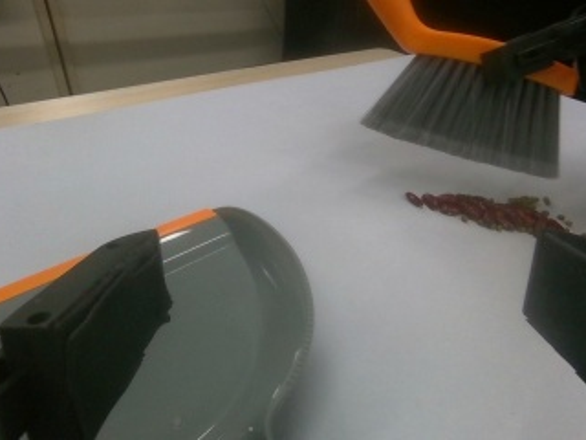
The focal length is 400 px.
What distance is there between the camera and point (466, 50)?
25.9 cm

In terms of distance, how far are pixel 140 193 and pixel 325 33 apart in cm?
139.2

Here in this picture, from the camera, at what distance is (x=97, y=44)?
52.97 inches

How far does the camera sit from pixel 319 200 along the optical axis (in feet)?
0.961

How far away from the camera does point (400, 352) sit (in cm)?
19.6

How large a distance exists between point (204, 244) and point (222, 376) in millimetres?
85

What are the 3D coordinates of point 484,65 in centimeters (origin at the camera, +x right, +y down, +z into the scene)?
(12.6, -10.2, 25.5)

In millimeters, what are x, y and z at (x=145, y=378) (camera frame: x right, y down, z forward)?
(-63, 68, 173)

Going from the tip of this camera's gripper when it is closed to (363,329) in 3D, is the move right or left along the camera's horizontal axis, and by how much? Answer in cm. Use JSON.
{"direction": "right", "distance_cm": 2.3}

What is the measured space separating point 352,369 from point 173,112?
0.995ft

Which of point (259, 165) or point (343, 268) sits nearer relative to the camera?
point (343, 268)

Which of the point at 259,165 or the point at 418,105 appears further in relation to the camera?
the point at 259,165

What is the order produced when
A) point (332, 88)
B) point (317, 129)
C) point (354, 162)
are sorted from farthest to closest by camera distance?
point (332, 88), point (317, 129), point (354, 162)

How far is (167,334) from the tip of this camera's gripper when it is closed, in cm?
11.7

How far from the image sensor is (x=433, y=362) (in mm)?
193

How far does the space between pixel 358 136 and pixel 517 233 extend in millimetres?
170

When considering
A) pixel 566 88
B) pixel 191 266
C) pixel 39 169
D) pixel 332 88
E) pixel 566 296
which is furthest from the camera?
pixel 332 88

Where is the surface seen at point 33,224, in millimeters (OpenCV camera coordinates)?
(-159, 3, 248)

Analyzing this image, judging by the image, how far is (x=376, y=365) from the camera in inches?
7.47

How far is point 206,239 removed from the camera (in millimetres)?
243

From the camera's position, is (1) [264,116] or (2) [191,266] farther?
(1) [264,116]

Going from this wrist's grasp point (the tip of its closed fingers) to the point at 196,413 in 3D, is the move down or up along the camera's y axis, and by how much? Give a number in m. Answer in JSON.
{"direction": "down", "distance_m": 0.072}

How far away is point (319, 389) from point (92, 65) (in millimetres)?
1500

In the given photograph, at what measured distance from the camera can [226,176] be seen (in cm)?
30.9

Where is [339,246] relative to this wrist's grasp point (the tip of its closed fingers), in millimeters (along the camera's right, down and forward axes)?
(17, 10, 143)

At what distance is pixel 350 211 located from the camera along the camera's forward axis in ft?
0.940

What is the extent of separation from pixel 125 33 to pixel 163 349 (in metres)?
1.481
